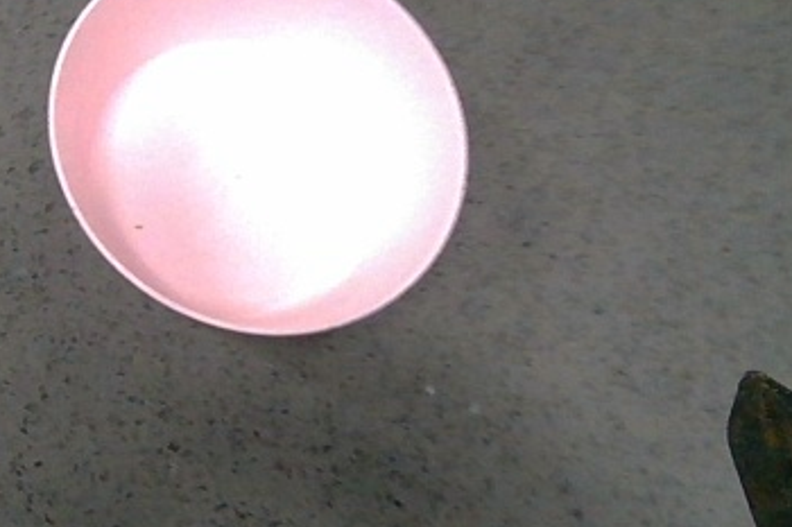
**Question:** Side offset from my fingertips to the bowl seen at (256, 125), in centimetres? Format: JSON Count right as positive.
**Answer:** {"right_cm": -1.3}

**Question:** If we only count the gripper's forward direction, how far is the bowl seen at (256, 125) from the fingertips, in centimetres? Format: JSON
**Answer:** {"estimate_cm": 19.7}

